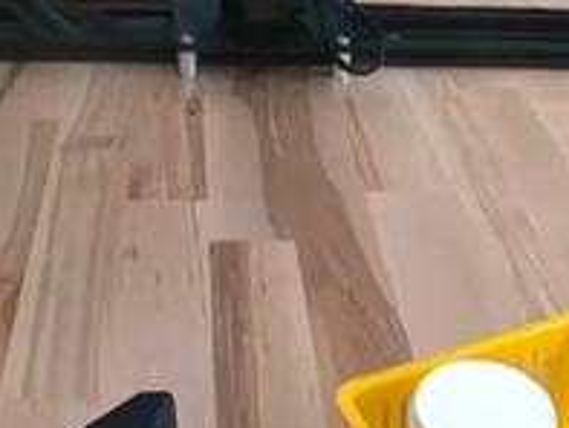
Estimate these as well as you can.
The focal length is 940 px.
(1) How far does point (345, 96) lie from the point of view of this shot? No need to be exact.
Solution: 64 cm.
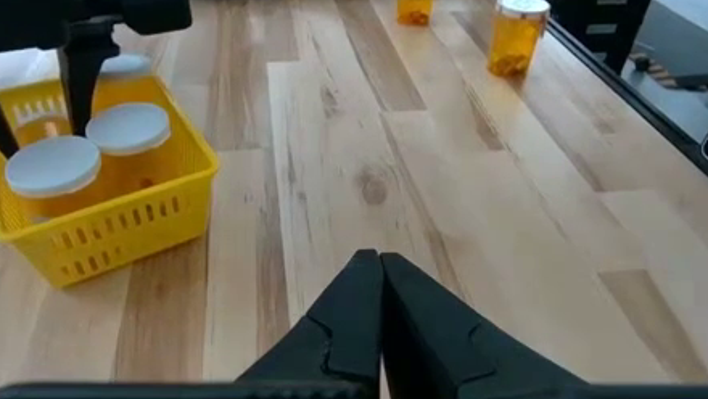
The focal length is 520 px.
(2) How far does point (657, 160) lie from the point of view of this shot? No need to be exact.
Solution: 40 cm.
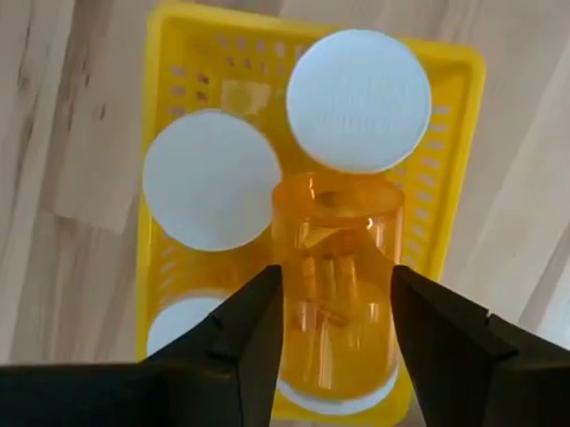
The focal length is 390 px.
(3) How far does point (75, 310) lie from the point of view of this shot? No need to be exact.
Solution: 21 cm.
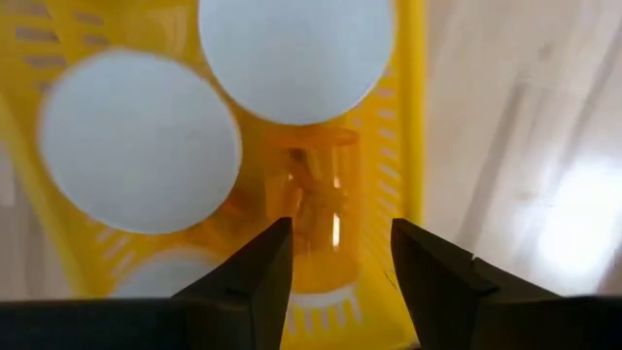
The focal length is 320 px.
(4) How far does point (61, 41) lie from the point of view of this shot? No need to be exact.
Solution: 12 cm.
